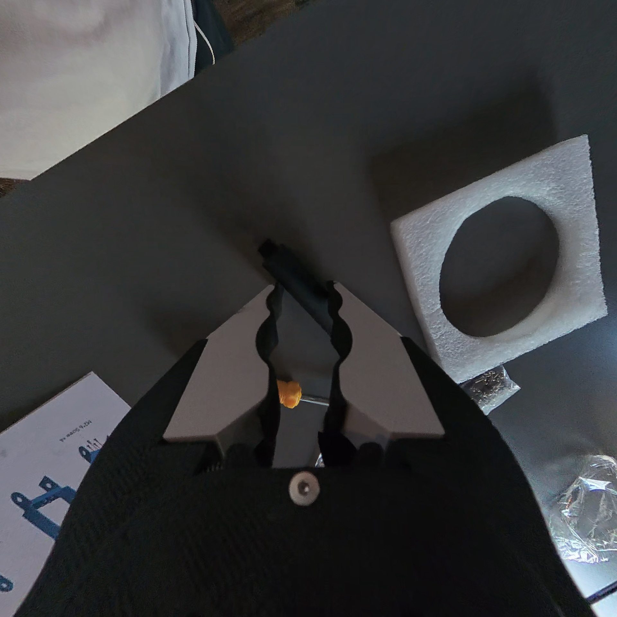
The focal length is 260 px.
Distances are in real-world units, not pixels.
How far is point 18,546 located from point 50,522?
2.2 centimetres

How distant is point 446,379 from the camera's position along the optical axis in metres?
0.078

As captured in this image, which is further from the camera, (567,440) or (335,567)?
(567,440)

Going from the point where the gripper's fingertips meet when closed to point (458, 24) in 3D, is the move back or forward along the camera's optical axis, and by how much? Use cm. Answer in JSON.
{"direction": "back", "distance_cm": 2.0}

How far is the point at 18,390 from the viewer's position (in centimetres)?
14.8

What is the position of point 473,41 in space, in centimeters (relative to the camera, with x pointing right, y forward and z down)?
(8.7, 13.6, -14.0)

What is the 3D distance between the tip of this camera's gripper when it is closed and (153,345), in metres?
0.097

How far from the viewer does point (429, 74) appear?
13.7 cm

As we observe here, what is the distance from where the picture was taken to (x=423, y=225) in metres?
0.143

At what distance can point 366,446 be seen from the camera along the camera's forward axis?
60mm

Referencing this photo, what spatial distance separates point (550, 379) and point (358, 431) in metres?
0.218

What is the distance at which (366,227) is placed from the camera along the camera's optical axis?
0.501ft

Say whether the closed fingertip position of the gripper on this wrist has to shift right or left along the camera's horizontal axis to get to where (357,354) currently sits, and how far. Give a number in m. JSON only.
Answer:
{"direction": "right", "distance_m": 0.018}

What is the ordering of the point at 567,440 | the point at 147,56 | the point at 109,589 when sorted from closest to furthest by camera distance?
1. the point at 109,589
2. the point at 147,56
3. the point at 567,440

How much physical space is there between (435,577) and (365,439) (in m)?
0.030

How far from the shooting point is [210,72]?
12.4cm

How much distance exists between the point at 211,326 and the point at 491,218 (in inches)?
7.28

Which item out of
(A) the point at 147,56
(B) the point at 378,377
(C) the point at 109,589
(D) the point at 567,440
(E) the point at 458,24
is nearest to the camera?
(C) the point at 109,589

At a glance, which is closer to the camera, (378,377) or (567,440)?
(378,377)

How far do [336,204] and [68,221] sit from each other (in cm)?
14.0

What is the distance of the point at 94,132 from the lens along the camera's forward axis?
0.197m

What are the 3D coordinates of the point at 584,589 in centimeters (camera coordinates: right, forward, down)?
(29.9, 28.0, 30.4)

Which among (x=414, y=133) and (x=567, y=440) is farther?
(x=567, y=440)

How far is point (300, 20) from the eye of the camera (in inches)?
4.87

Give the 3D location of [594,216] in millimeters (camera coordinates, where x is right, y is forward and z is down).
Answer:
(172, 156, -55)

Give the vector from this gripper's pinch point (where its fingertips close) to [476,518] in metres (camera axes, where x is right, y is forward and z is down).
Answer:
(0.032, -0.107, 0.051)

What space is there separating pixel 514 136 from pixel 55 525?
37.1cm
